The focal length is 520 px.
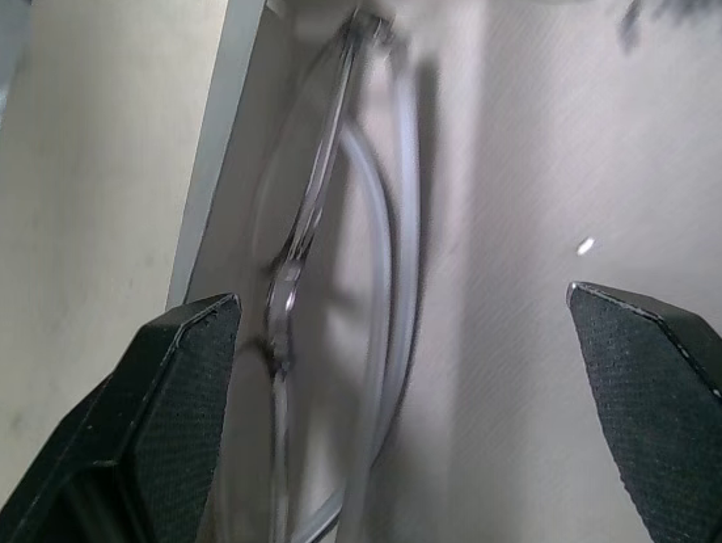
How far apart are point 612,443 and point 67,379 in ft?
0.365

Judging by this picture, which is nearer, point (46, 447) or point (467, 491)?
point (46, 447)

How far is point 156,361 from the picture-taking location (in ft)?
0.228

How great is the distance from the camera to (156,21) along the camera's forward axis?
0.117 metres

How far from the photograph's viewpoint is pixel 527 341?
0.107 metres

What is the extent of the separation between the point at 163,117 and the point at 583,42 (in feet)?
0.299

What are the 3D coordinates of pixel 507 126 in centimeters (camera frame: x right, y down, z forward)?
(3.2, -3.2, 11.4)

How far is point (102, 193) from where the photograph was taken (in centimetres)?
11.7

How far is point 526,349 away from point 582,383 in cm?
1.2

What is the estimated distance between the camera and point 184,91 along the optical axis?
0.112 m

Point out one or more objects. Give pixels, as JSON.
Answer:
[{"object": "glasses", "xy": [282, 299]}]

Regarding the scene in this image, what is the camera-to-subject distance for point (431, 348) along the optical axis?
0.113 metres

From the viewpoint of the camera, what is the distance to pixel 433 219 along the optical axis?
0.117 meters

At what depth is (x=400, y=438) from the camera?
0.370 feet

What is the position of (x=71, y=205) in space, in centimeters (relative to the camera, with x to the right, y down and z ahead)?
(-6.8, -1.5, 12.0)

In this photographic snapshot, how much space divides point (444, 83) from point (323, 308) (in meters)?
0.059

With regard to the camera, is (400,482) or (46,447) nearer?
(46,447)
